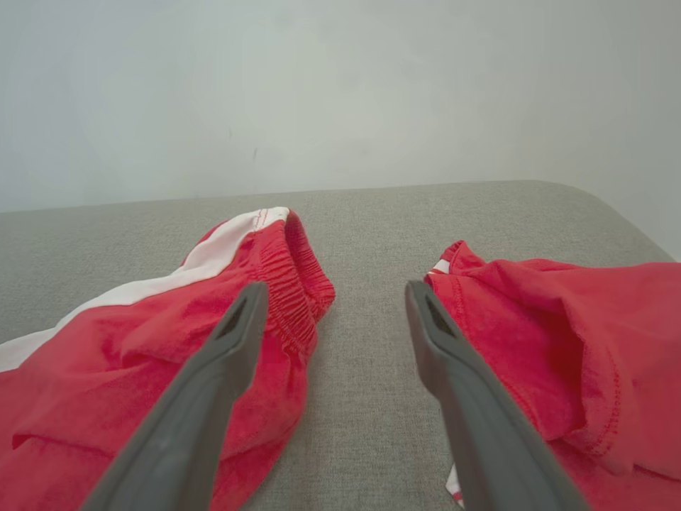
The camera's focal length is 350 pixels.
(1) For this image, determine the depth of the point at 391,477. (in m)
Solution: 0.146 m.
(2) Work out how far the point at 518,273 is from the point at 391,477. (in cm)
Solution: 12.1 cm.
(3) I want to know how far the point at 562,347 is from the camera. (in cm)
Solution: 16.3 cm.
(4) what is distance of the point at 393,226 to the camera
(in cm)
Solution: 31.3 cm.
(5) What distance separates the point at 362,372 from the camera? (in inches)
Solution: 7.5 in.
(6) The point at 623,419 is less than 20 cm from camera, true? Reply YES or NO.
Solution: YES.
